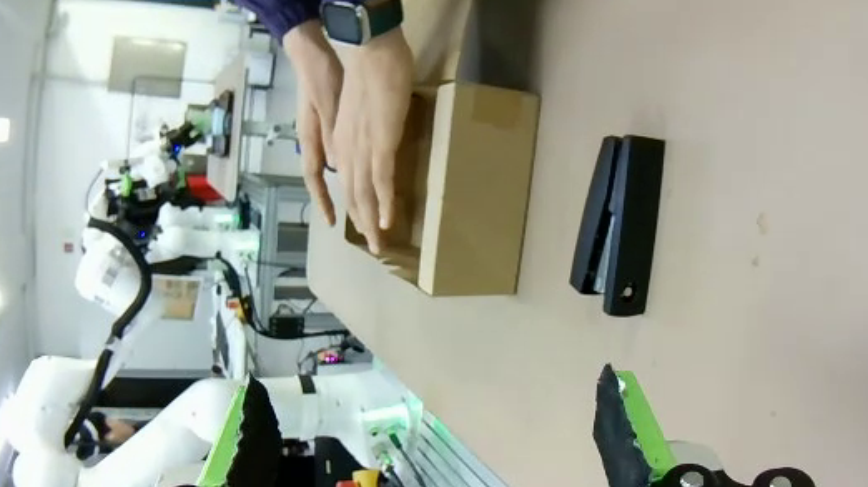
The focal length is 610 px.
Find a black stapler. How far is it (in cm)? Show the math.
Position in the image: (617, 226)
Endpoints: (605, 310), (629, 134)
Size in the image = sqrt((629 - 605)^2 + (310 - 134)^2) = 178 px
Real size ≈ 11.9 cm
Distance = focal length * real size / size in the image = 610 * 11.9 / 178 = 40.8 cm
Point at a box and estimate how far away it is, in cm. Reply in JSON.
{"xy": [466, 155], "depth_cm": 49.5}
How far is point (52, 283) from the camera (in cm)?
542.3
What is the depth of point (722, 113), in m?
0.342
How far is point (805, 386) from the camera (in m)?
0.277
